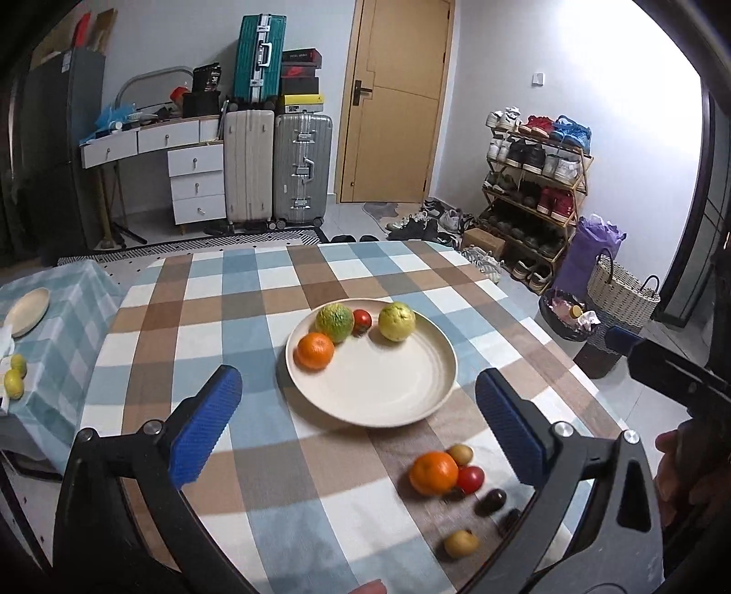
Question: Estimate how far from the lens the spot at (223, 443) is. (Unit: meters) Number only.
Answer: 0.22

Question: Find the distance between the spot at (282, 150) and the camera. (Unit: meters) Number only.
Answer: 1.49

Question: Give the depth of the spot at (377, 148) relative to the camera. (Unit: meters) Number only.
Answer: 2.22

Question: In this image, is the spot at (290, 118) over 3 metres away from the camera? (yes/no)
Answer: no

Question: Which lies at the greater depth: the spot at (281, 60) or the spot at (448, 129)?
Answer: spot at (448, 129)

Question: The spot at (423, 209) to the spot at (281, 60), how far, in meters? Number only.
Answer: 1.68

